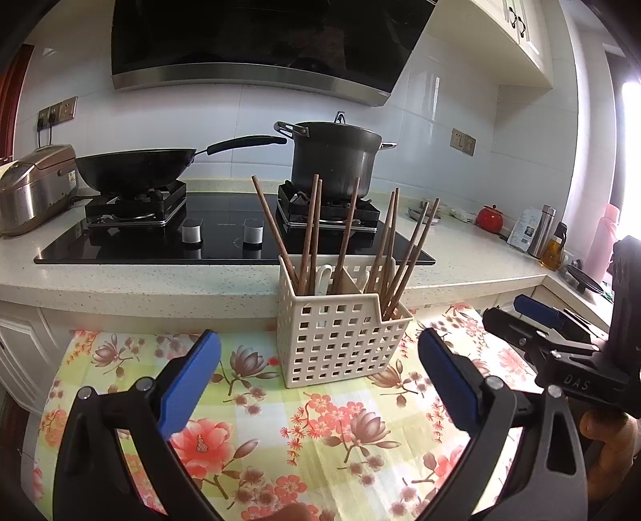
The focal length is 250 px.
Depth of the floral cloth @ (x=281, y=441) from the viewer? 0.211m
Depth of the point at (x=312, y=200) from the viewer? 0.269m
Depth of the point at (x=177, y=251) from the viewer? 0.335m
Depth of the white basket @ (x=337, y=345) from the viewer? 0.255m
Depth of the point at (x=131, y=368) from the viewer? 0.237m
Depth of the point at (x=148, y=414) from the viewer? 0.048m
